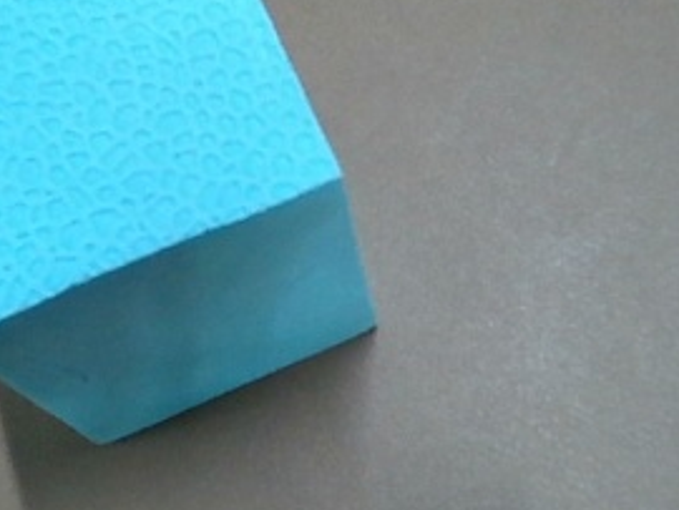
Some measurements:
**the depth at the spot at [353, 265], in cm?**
16.6 cm.

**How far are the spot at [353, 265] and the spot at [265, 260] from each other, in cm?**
2.0 cm.

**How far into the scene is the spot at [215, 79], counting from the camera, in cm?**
14.8 cm.

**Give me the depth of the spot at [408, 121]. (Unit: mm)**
213 mm.

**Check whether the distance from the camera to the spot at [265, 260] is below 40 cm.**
Yep.

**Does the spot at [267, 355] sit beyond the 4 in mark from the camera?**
Yep.

